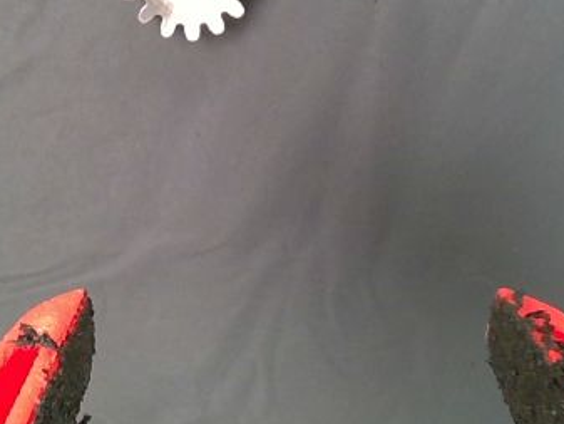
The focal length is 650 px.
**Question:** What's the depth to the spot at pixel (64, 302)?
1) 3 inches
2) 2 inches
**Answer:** 1) 3 inches

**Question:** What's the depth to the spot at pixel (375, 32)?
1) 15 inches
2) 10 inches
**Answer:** 2) 10 inches

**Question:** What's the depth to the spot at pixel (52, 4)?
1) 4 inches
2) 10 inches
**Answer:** 2) 10 inches

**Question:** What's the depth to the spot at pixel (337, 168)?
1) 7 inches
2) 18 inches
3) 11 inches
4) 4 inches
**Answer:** 3) 11 inches

